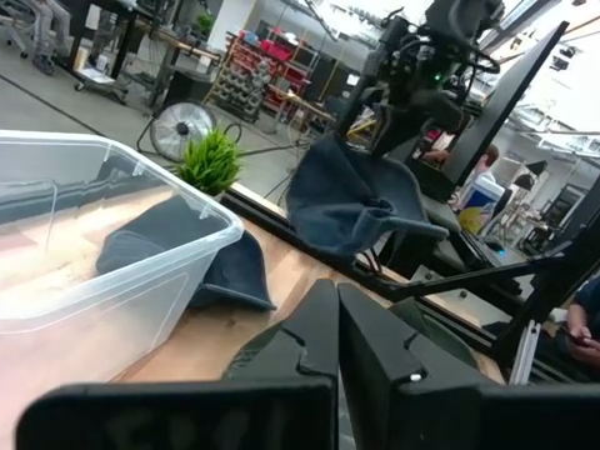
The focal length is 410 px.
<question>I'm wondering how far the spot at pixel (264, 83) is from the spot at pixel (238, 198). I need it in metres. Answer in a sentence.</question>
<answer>In the real scene, the spot at pixel (238, 198) and the spot at pixel (264, 83) are separated by 4.054 m, point to point.</answer>
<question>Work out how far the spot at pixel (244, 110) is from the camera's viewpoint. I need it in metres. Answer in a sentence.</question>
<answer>The camera is separated from the spot at pixel (244, 110) by 4.562 m.</answer>
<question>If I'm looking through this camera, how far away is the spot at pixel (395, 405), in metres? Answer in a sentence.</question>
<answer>The spot at pixel (395, 405) sits 0.061 m from the camera.</answer>
